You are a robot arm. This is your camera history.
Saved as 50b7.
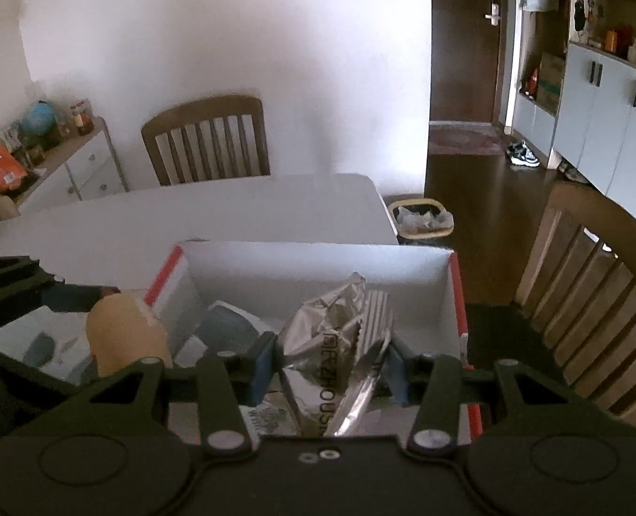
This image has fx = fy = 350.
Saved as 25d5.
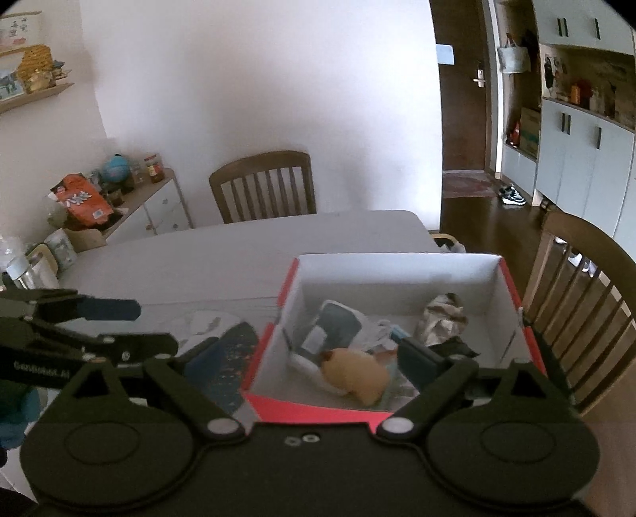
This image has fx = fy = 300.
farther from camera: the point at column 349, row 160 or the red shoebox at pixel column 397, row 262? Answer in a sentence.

Of the point at column 349, row 160 and the red shoebox at pixel column 397, row 262, the more distant from the viewpoint is the point at column 349, row 160.

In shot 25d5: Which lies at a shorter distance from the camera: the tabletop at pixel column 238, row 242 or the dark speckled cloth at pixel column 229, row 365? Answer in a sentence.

In the depth comparison of the tabletop at pixel column 238, row 242 and the dark speckled cloth at pixel column 229, row 365, the closer one is the dark speckled cloth.

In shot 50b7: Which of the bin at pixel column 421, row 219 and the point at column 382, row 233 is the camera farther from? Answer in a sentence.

Between the bin at pixel column 421, row 219 and the point at column 382, row 233, the one lying at greater depth is the bin at pixel column 421, row 219.

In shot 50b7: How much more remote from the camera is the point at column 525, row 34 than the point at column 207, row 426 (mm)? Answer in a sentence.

The point at column 525, row 34 sits deeper in the scene than the point at column 207, row 426, by 1902 mm.

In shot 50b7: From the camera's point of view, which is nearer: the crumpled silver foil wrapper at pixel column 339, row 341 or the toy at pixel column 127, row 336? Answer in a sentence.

From the camera's viewpoint, the closer of the crumpled silver foil wrapper at pixel column 339, row 341 and the toy at pixel column 127, row 336 is the crumpled silver foil wrapper.

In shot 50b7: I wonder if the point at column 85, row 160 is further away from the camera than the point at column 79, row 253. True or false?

true

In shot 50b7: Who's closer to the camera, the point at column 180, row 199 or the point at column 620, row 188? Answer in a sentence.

Of the point at column 180, row 199 and the point at column 620, row 188, the shallower in depth is the point at column 180, row 199.

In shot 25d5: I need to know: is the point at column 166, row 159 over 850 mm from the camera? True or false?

true

